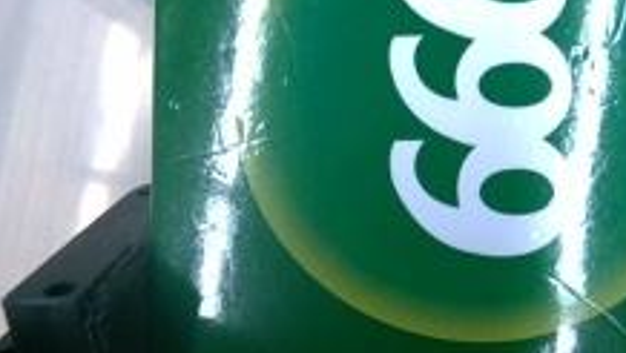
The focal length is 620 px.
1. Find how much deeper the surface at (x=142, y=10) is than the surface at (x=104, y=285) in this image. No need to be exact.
Roughly 90 millimetres.
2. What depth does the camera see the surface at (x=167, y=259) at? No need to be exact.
Roughly 78 millimetres.
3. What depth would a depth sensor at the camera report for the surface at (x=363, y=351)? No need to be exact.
Roughly 71 millimetres.
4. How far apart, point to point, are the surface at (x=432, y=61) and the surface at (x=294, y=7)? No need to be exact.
Roughly 17 millimetres.
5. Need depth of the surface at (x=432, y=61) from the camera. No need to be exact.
Roughly 72 millimetres.
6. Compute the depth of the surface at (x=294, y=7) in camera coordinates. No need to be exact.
Roughly 75 millimetres.
